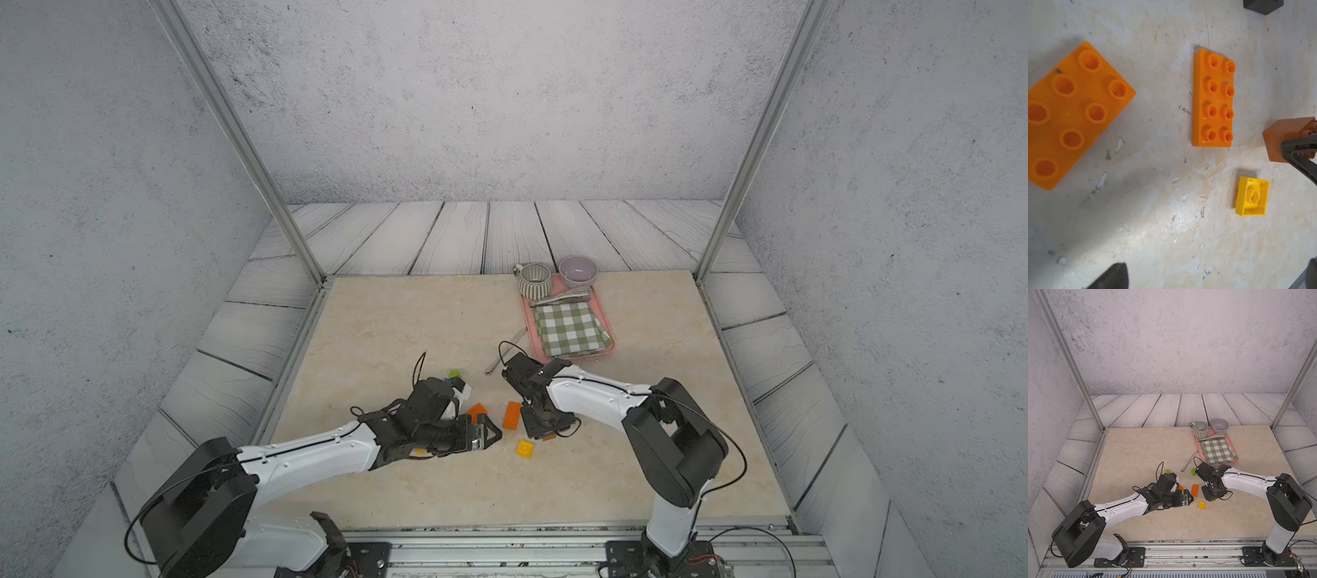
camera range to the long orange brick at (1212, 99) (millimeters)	144
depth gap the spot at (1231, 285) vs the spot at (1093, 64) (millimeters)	62
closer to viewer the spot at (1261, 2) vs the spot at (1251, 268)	spot at (1261, 2)
